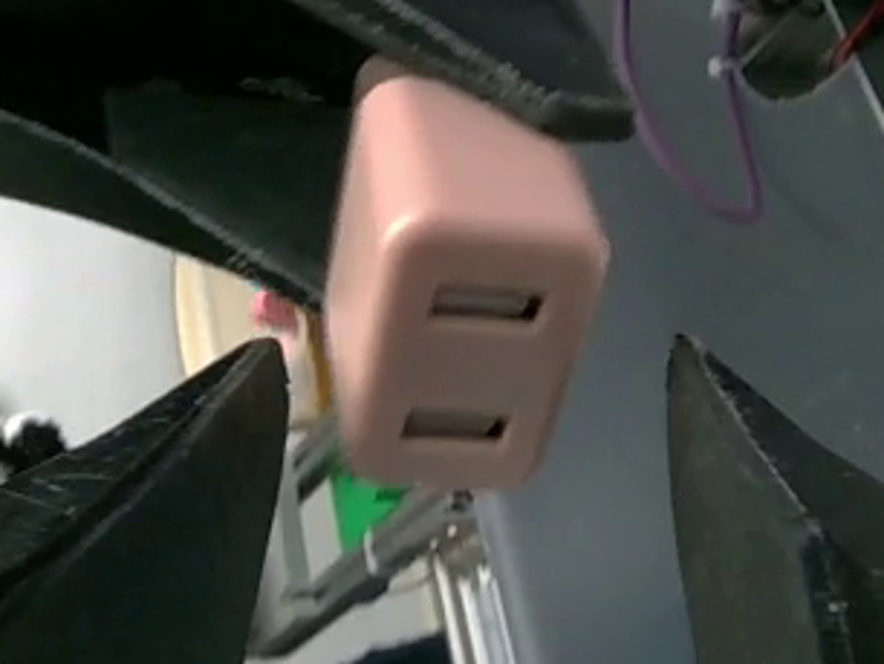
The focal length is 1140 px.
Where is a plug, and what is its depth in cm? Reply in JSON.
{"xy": [469, 243], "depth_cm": 12.2}
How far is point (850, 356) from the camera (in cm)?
50.9
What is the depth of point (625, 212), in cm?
65.7
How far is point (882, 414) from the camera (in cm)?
49.1
